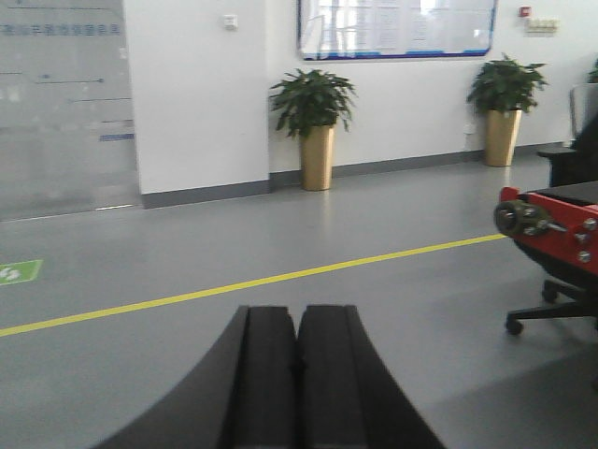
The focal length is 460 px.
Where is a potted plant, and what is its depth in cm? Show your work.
Location: (312, 100)
Edges: (301, 166), (316, 69)
Apparent span = sqrt((316 - 301)^2 + (166 - 69)^2) = 98 px
True span ≈ 78.2 cm
Depth = focal length * true span / apparent span = 460 * 78.2 / 98 = 367.1 cm
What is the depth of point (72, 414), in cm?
138.7
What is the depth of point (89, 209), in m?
3.403
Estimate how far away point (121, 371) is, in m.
1.577
